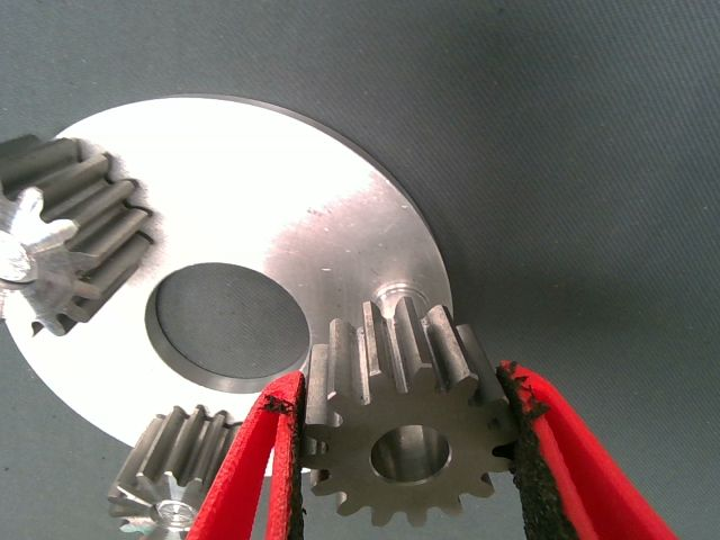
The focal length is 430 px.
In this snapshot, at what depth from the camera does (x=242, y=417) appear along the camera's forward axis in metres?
0.152

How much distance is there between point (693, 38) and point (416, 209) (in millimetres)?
78

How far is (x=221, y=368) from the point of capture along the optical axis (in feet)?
0.491

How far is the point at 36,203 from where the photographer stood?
0.278 ft

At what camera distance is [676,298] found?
0.135 m

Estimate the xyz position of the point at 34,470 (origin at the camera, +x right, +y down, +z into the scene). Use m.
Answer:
(-0.137, 0.085, 0.176)

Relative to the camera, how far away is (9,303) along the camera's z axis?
94 millimetres

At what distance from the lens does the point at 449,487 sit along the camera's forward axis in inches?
3.41

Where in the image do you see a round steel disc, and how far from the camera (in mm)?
[282,214], 116 mm

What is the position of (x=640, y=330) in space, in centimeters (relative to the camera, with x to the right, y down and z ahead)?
(8.9, 2.2, 14.0)

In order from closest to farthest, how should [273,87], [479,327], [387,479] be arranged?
1. [387,479]
2. [273,87]
3. [479,327]

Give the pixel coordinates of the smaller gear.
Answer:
(406, 433)

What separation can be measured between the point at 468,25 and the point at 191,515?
0.523 ft

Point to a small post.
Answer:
(389, 303)

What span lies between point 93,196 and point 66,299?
24 mm

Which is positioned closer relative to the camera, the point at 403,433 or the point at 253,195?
the point at 403,433

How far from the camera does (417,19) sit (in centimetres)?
10.1

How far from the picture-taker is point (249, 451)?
70 millimetres

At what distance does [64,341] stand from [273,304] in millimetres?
68

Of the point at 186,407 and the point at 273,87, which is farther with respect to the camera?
the point at 186,407
